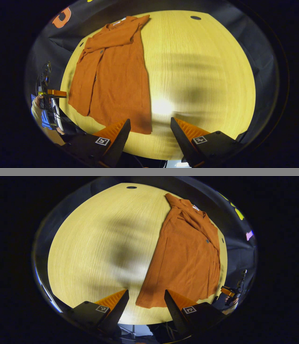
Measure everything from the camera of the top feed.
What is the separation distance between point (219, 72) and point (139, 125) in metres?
0.251

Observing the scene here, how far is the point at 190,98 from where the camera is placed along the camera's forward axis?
177 millimetres

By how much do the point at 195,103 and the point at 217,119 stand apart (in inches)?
3.13

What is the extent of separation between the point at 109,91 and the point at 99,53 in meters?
0.220

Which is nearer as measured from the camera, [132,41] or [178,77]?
[178,77]

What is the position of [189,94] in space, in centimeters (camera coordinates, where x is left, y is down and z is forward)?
(-9.2, 2.8, 18.0)

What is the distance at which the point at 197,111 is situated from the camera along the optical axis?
0.162 metres

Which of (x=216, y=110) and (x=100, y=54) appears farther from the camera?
(x=100, y=54)

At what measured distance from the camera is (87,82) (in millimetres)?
280

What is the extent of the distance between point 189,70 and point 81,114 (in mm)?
415

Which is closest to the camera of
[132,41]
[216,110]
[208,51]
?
[216,110]

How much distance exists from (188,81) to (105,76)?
0.248m

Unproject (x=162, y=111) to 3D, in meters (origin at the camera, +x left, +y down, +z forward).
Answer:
(-0.030, 0.071, 0.186)

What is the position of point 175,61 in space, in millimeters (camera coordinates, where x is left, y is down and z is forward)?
(-69, -67, 214)

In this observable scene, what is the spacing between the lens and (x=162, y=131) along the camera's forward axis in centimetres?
17.0

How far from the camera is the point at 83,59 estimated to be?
371mm

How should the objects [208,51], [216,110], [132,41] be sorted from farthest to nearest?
[132,41] > [208,51] > [216,110]

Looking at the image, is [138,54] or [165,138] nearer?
[165,138]

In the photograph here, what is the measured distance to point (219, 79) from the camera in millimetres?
163

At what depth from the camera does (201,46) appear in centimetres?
20.3

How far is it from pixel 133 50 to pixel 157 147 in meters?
0.326

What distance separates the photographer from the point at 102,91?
237mm

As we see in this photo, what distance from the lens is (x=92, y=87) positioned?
10.00 inches
